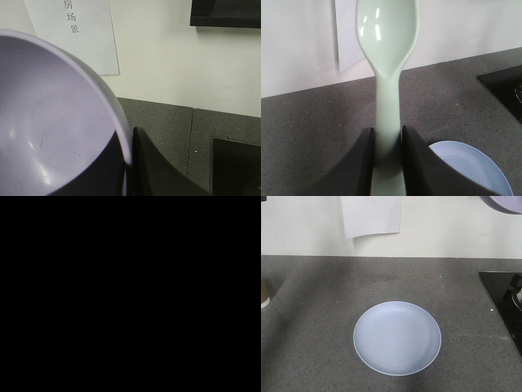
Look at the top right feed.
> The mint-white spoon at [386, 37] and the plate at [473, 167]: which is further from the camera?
Looking at the mint-white spoon at [386, 37] and the plate at [473, 167], the one further back is the plate.
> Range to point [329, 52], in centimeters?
Along the camera's viewing axis, point [329, 52] is 53.6 cm out.
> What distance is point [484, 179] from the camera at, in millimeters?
Measured from the camera, point [484, 179] is 467 mm away.
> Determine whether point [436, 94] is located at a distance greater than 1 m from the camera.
No
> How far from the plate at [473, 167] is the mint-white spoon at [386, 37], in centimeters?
The 3D distance between the mint-white spoon at [386, 37] and the plate at [473, 167] comes to 46.5 cm.
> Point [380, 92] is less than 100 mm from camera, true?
No
